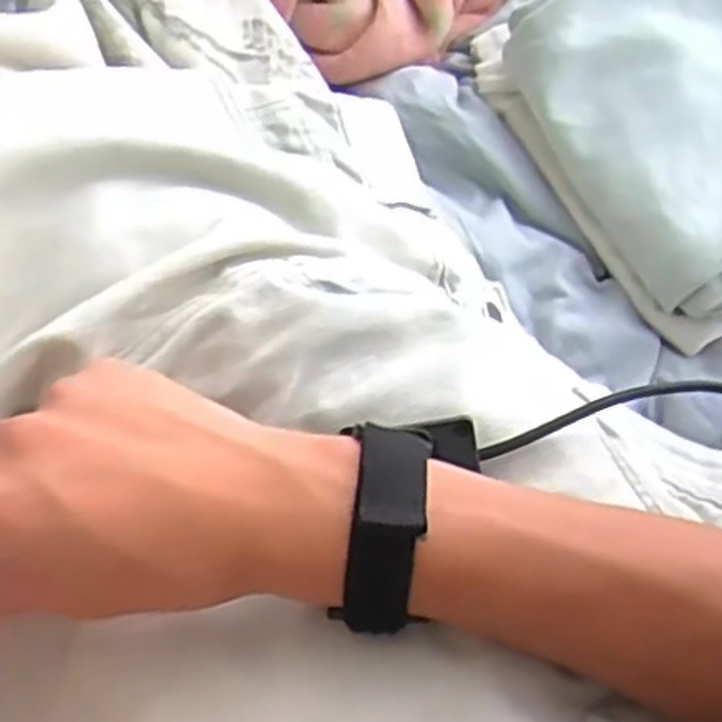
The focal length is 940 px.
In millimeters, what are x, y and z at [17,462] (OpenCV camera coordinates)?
(-107, 32, 292)

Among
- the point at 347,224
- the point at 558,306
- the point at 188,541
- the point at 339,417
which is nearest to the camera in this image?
the point at 188,541

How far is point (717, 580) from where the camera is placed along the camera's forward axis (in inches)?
11.16

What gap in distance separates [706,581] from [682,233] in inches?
12.52

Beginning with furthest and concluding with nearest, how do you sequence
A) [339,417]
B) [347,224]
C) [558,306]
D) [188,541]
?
[558,306] > [347,224] > [339,417] > [188,541]

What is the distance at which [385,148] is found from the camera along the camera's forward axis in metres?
0.582

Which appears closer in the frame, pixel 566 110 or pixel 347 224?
pixel 347 224

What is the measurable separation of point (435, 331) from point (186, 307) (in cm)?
10.4

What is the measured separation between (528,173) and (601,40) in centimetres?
8.7

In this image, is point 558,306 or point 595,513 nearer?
point 595,513

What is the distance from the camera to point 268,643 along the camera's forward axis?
0.314 meters

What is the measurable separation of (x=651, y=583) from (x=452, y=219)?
0.356 meters

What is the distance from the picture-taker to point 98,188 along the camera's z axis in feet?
1.440

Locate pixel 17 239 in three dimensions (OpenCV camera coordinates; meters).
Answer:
(-0.150, -0.051, 0.426)

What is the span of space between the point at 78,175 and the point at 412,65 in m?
0.304

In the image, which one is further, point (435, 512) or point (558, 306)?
point (558, 306)

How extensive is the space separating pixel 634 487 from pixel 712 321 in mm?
212

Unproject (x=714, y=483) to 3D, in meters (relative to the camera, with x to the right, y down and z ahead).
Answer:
(0.174, 0.061, 0.451)

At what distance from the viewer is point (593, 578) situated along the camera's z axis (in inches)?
11.35

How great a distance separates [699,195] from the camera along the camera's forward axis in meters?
0.571

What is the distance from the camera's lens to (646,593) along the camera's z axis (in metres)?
0.284

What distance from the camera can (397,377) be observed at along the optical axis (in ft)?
1.271

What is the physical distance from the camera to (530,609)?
0.295m
